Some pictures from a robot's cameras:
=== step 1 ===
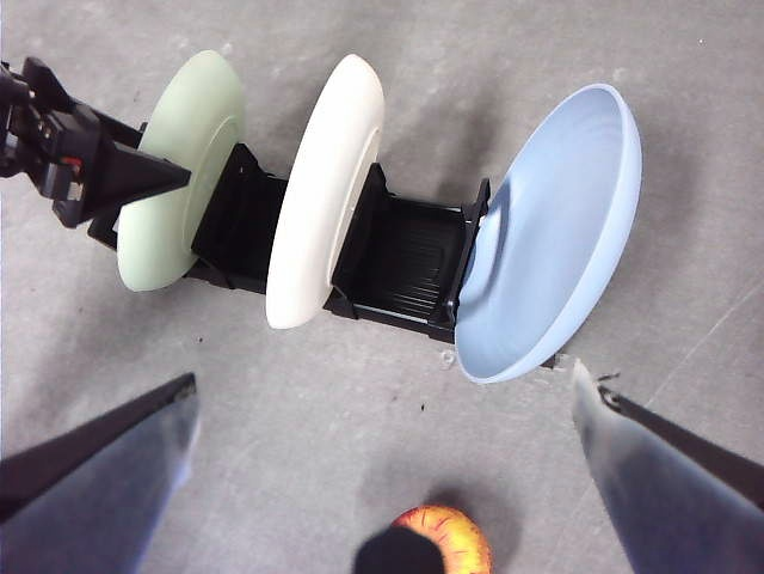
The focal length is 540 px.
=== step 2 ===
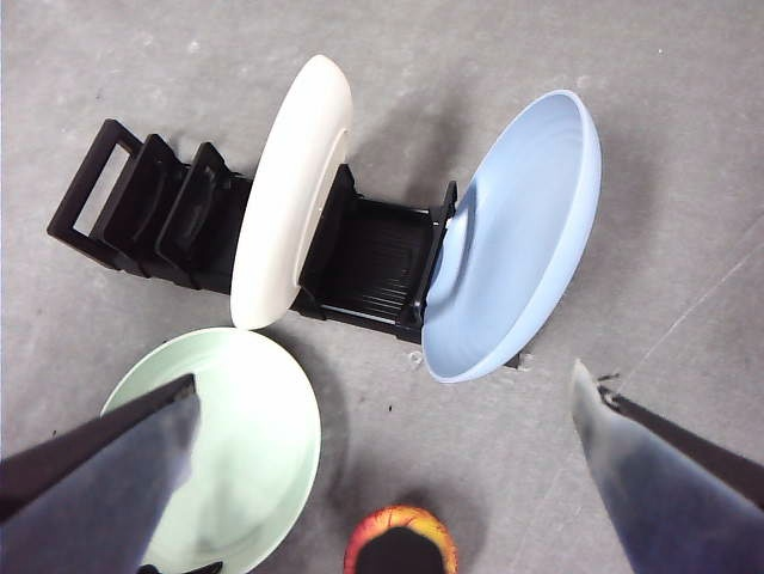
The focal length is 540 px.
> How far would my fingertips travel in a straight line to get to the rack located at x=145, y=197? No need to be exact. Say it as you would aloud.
forty centimetres
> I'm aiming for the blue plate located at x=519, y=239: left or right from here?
right
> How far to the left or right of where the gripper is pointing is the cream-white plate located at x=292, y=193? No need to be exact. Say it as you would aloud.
left: five centimetres
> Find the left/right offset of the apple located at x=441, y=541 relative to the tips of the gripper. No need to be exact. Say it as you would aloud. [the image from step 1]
right: three centimetres
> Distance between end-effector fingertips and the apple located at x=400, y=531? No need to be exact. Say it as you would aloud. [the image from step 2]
twenty-four centimetres
